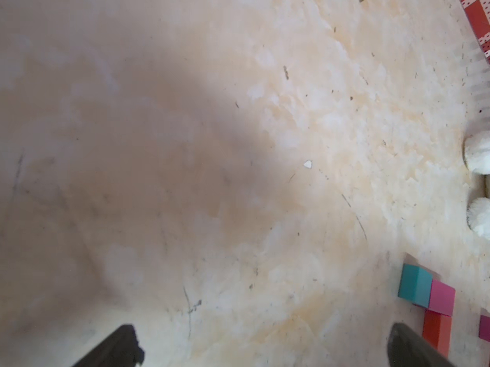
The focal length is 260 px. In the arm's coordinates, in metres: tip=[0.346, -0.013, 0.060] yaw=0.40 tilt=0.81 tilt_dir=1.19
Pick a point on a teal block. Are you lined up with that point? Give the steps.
Teal block: at (416, 280)
Spot straight below the gripper: (204, 301)
Gap right in the picture ≈ 0.198 m
Gap up in the picture ≈ -0.016 m (as if seen from straight overhead; perspective puts the point's pixel above the landing spot)
Picture right, in the arm's axes = (cos(yaw), sin(yaw)) = (cos(0.40), sin(0.40)) = (0.921, 0.389)
Picture up, in the arm's axes = (-sin(yaw), cos(yaw)) = (-0.389, 0.921)
Move = gap right · picture right + gap up · picture up = 0.198 · (0.921, 0.389) + (-0.016) · (-0.389, 0.921) = (0.189, 0.062) m
Goal = tip + move = (0.346, -0.013) + (0.189, 0.062) = (0.535, 0.049) m
Length of the move = √(0.189² + 0.062²) = 0.199 m
Lined up (within 0.02 m)? 0.199 ≥ 0.02, so no
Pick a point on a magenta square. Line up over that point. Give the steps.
Magenta square: at (442, 292)
Spot straight below the gripper: (204, 301)
Gap right in the picture ≈ 0.250 m
Gap up in the picture ≈ -0.034 m (as if seen from straight overhead; perspective puts the point's pixel above the landing spot)
Picture right, in the arm's axes = (cos(yaw), sin(yaw)) = (cos(0.40), sin(0.40)) = (0.921, 0.389)
Picture up, in the arm's axes = (-sin(yaw), cos(yaw)) = (-0.389, 0.921)
Move = gap right · picture right + gap up · picture up = 0.250 · (0.921, 0.389) + (-0.034) · (-0.389, 0.921) = (0.243, 0.066) m
Goal = tip + move = (0.346, -0.013) + (0.243, 0.066) = (0.589, 0.053) m
Length of the move = √(0.243² + 0.066²) = 0.252 m
Lined up before the move (within 0.02 m)? 0.252 ≥ 0.02, so no
